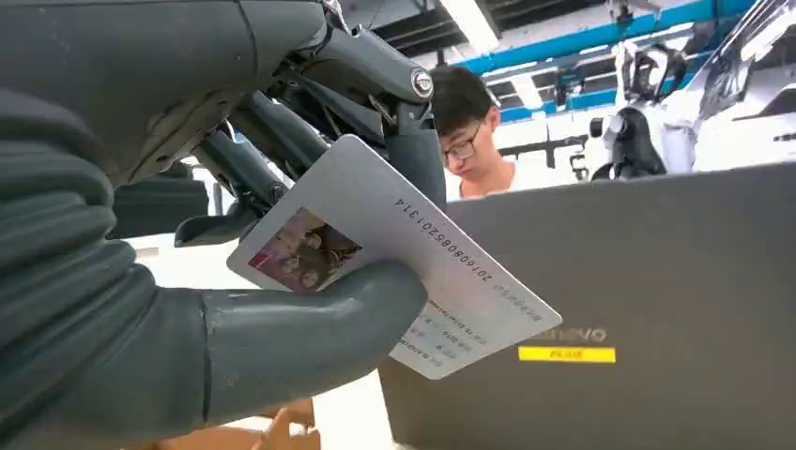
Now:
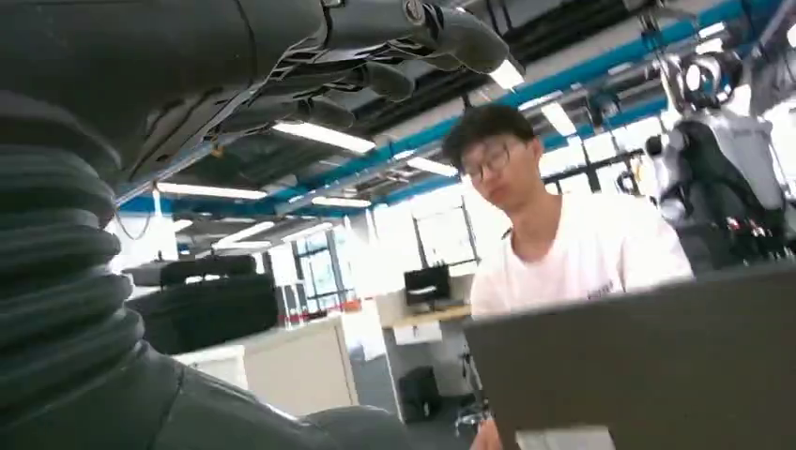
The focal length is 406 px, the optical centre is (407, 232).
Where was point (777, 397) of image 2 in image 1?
[561, 280]
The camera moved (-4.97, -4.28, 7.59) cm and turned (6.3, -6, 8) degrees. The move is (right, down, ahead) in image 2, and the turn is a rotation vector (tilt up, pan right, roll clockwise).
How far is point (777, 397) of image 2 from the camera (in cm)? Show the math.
In image 1: (561, 280)
Lens distortion: small
Corrected for the turn = (561, 280) rotated by (-6.3, 6, -8) degrees = (624, 303)
Parallax in x = 624 - 777 = -153 px
Pixels from centre = 624 - 407 = 217 px
Depth = (focal length · move right - pixels from centre · move ahead) / parallax = (406 · (-4.97) - 217 · 7.59) / (-153) = (-2017.82 - 1647.03) / (-153) = -3664.85 / (-153) = 24.0 cm
